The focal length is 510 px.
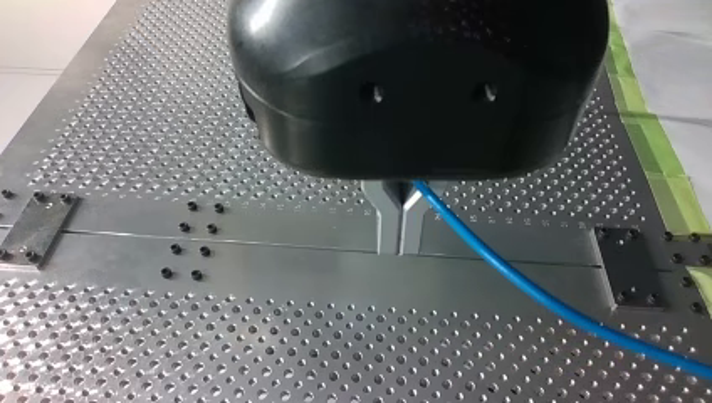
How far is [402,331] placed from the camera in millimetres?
481

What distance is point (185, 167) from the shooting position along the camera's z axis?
2.022 feet

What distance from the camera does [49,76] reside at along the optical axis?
74.6cm

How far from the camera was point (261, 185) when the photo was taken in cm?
59.9

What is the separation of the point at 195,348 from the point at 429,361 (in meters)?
0.212

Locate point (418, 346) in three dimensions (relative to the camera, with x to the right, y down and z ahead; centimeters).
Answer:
(5.3, 12.0, 47.2)

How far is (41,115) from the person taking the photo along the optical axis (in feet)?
2.209

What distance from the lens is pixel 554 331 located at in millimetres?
485

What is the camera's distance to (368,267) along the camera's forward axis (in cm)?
52.7

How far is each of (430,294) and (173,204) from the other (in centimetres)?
30.4

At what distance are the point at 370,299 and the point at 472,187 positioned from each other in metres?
0.200

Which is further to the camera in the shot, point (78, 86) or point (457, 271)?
point (78, 86)

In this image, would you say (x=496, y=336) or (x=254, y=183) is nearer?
(x=496, y=336)

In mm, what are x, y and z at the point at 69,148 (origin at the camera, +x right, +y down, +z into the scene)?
(-361, -85, 633)

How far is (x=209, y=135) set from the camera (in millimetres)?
655

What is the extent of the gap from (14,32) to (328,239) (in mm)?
672

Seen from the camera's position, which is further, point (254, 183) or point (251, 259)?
point (254, 183)
